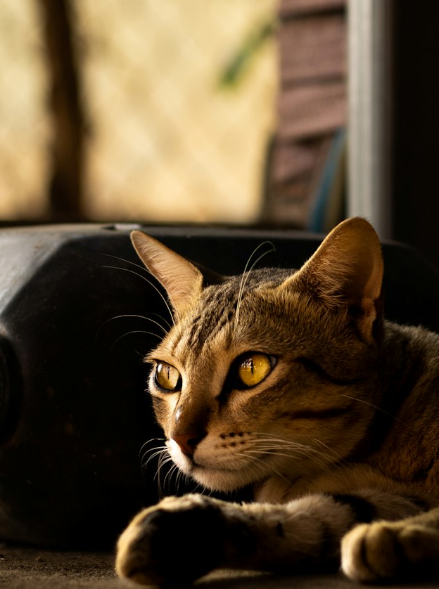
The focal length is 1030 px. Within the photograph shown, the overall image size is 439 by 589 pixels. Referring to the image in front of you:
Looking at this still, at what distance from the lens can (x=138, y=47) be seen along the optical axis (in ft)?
12.3

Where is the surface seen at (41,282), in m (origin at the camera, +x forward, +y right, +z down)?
(1.87, -0.32, -0.02)

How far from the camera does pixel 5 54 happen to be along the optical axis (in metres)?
3.61

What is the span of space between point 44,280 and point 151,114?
1976mm

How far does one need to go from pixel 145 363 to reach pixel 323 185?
1.45 metres

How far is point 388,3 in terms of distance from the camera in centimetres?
261

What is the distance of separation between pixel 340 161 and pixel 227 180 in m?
0.73

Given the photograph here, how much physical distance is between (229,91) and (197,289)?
6.96ft

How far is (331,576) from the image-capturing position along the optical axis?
1.41 metres

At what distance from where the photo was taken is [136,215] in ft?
12.1

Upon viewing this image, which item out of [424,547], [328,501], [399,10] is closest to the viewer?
[424,547]

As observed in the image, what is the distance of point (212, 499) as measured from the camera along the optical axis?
144cm

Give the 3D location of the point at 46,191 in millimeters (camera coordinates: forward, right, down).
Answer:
(3708, -621, -369)

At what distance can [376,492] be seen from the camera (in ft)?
5.30

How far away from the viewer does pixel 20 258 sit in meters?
1.94

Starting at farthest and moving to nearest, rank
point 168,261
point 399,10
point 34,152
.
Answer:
point 34,152, point 399,10, point 168,261

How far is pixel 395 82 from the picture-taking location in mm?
2623

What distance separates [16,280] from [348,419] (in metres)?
0.67

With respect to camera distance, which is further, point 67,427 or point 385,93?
point 385,93

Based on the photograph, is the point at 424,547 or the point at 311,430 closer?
the point at 424,547

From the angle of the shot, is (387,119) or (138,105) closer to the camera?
(387,119)

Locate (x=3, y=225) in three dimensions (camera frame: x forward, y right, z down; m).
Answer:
(3.01, -0.63, -0.20)

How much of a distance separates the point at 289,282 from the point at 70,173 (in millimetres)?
2119
